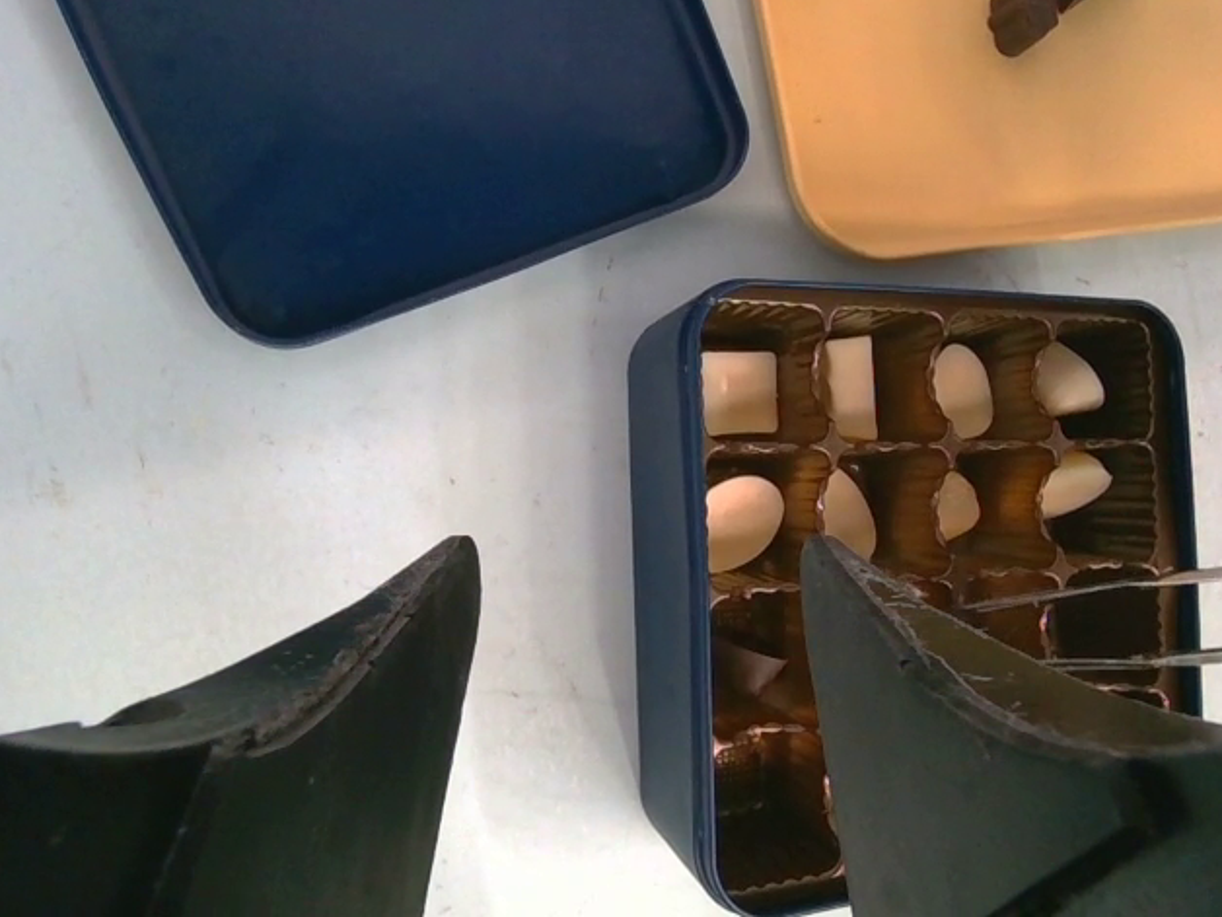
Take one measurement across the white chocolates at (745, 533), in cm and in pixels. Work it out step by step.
Actual size: about 2.9 cm
Edges: (745, 476), (745, 565)
Apparent size = 565 - 476 = 89 px
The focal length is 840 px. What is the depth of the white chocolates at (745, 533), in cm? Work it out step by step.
Distance from the camera = focal length * actual size / apparent size = 840 * 2.9 / 89 = 27.4 cm
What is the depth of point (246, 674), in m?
0.086
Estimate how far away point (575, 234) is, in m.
0.282
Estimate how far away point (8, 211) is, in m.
0.234
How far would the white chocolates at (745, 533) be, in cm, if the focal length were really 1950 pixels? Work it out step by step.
Distance from the camera = focal length * actual size / apparent size = 1950 * 2.9 / 89 = 63.5 cm
